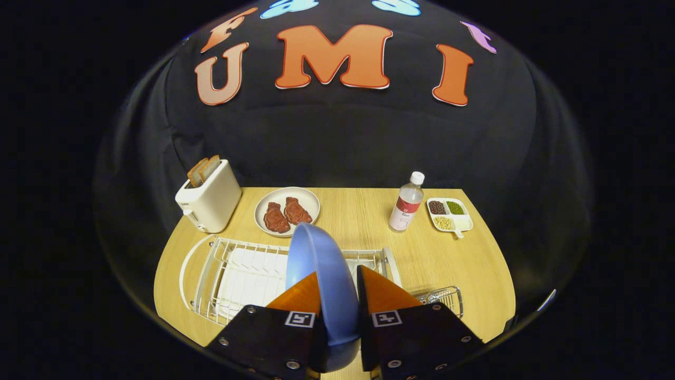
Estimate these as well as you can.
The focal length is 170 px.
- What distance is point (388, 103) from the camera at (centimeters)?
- It's 43.8 cm away.
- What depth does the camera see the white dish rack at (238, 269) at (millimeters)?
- That's 315 mm.
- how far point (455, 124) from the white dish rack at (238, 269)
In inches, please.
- Best guess: 32.3 in.
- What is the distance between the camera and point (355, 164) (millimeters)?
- That's 608 mm.
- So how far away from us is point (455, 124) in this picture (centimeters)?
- Close to 46.2 cm.
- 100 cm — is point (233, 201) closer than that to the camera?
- yep
